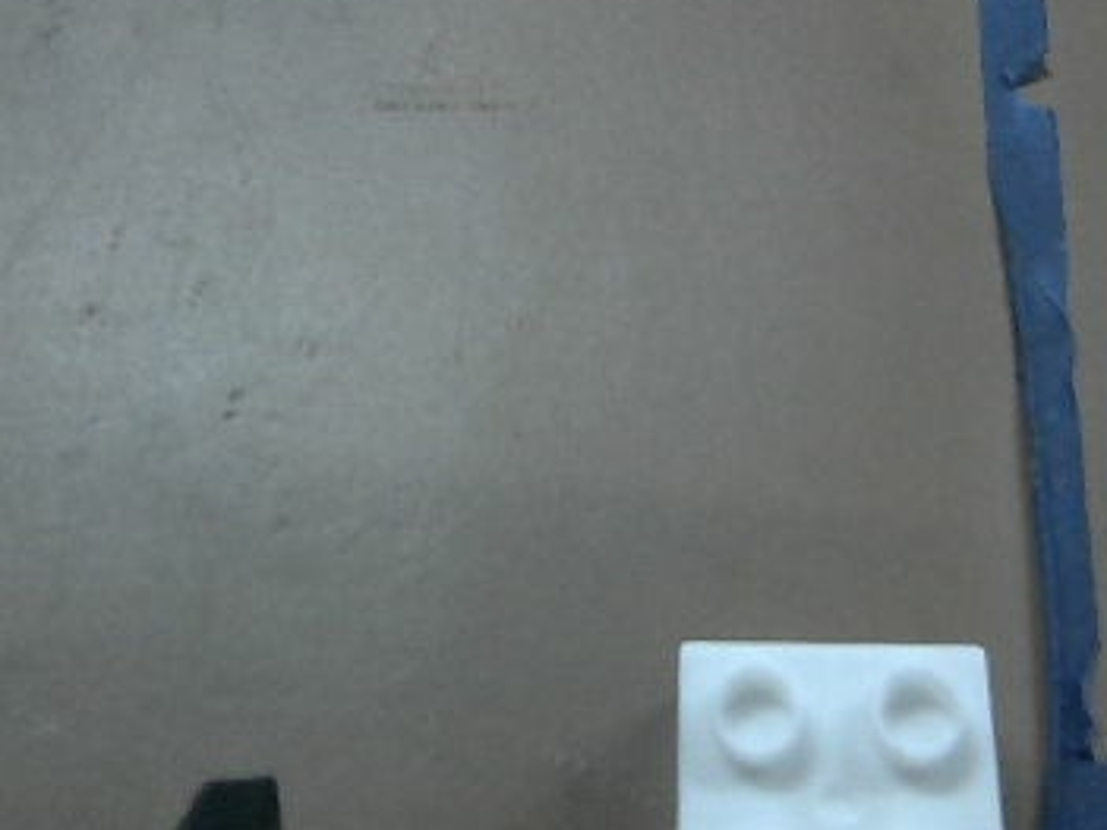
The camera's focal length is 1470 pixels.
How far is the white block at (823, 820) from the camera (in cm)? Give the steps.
Physical size ≈ 3.1 cm
Edges: (679, 820), (1001, 820)
Size in the image = 1001 - 679 = 322 px
Depth = focal length × physical size / size in the image = 1470 × 3.1 / 322 = 14.2 cm
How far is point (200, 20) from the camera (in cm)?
22.4
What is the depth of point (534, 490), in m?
0.186
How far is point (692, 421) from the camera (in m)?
0.189
